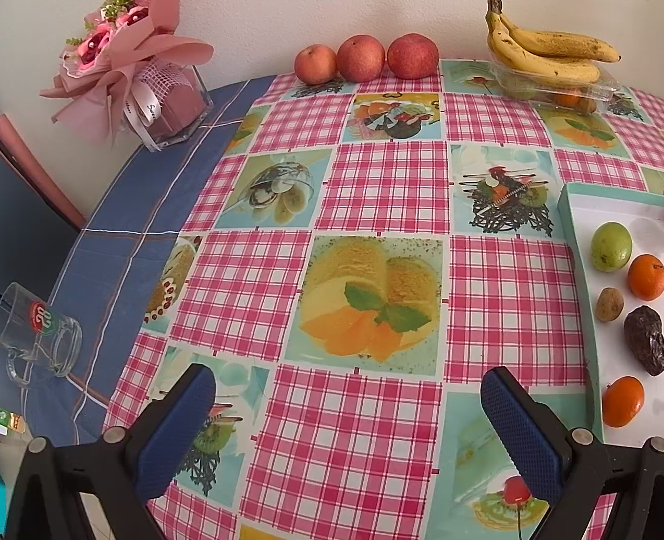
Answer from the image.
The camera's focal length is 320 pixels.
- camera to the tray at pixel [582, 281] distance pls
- roughly 0.183 metres
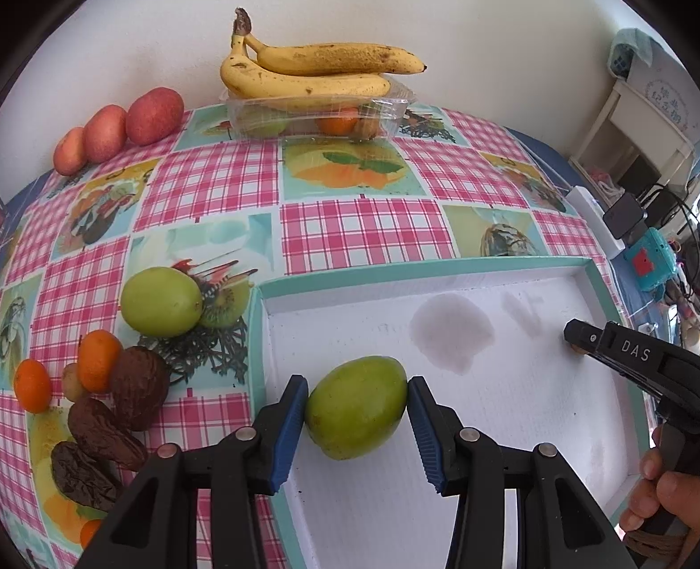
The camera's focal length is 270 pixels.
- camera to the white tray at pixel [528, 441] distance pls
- roughly 0.124 metres
